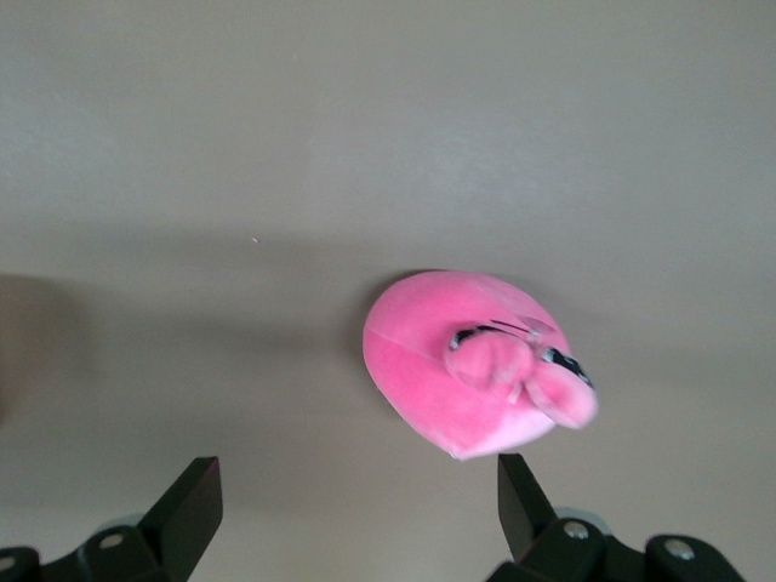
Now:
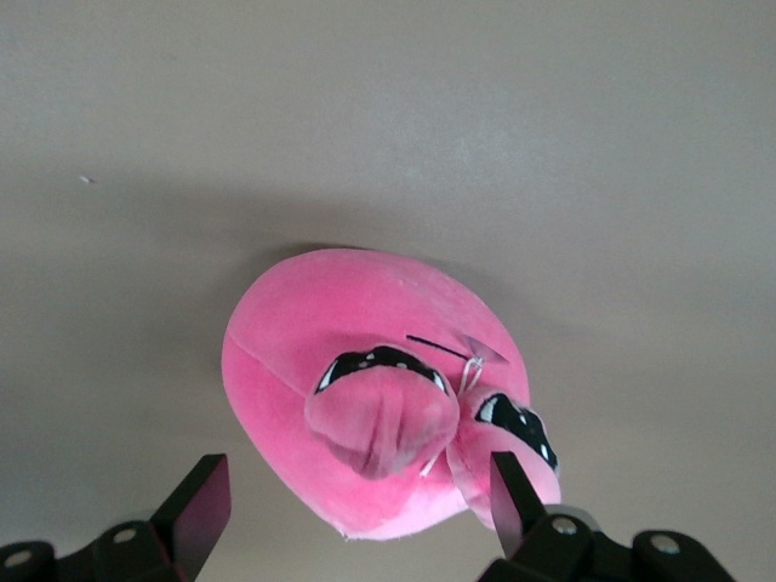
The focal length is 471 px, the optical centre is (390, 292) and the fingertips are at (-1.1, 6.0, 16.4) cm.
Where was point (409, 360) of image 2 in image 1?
[502, 330]
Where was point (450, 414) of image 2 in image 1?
[529, 356]
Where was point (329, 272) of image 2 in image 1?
[434, 285]
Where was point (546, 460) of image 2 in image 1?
[584, 381]
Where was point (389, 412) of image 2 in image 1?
[498, 353]
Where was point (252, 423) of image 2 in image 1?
[395, 385]
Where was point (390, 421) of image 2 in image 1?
[499, 358]
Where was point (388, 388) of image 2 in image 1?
[494, 344]
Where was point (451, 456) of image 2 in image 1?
[530, 383]
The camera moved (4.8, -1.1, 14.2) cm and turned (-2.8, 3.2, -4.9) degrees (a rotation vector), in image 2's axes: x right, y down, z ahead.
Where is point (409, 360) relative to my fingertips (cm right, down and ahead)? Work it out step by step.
Same point in image 1: (502, 330)
Lens distortion: small
With the camera's turn undone = (502, 330) rotated by (2.8, -3.2, 4.9) degrees = (472, 315)
Parallax in x = 472 - 409 = 63 px
Pixels from centre = 472 - 390 = 82 px
Depth = (focal length * move right - pixels from centre * move ahead) / parallax = (471 * 4.8 - 82 * 14.2) / 63 = (2260.8 - 1164.4) / 63 = 1096.4 / 63 = 17.4 cm
Right of the camera = (x - centre x) * depth / focal length = (409 - 390) * 17.4 / 471 = 0.7 cm
Down from the camera = (y - centre y) * depth / focal length = (360 - 292) * 17.4 / 471 = 2.5 cm
From the fingertips = (right, down, depth) - fingertips = (0.7, 2.5, 17.4) - (-1.1, 6.0, 16.4) = (1.8, -3.5, 1.0) cm
Would closing now pinch that exact spot? no
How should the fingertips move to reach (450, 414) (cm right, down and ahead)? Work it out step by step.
Same point in image 1: (529, 356)
Lens distortion: small
With the camera's turn undone = (529, 356) rotated by (2.8, -3.2, 4.9) degrees = (495, 342)
Parallax in y = 342 - 414 = -72 px
Pixels from centre = 342 - 292 = 50 px
Depth = (focal length * move down - pixels from centre * move ahead) / parallax = (471 * (-1.1) - 50 * 14.2) / (-72) = (-518.1 - 710) / (-72) = -1228.1 / (-72) = 17.1 cm
Right of the camera = (x - centre x) * depth / focal length = (450 - 390) * 17.1 / 471 = 2.2 cm
Down from the camera = (y - centre y) * depth / focal length = (414 - 292) * 17.1 / 471 = 4.4 cm
From the fingertips = (right, down, depth) - fingertips = (2.2, 4.4, 17.1) - (-1.1, 6.0, 16.4) = (3.3, -1.6, 0.7) cm
Would closing now pinch that exact spot? maybe
